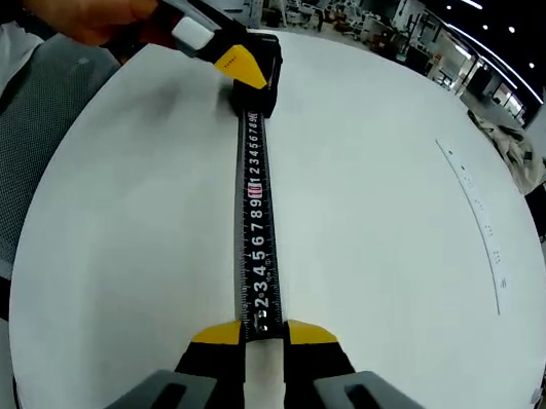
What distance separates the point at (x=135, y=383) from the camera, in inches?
roughly 3.3 inches
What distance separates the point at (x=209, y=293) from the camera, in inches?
roughly 5.0 inches
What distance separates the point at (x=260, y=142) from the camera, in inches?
roughly 7.5 inches
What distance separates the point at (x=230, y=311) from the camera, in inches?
roughly 4.9 inches
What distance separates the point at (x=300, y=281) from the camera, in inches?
roughly 5.6 inches
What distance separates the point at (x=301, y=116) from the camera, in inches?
roughly 9.3 inches
